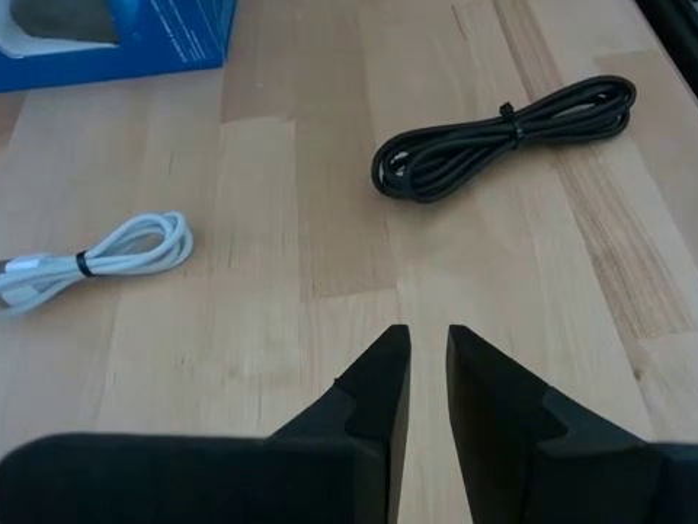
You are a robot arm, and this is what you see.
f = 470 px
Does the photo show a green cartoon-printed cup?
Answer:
no
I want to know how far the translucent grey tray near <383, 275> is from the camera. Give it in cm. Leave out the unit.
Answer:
not in frame
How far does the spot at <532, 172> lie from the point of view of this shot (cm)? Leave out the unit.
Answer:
25.8
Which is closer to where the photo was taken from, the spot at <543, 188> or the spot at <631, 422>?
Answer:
spot at <631, 422>
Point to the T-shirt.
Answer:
not found
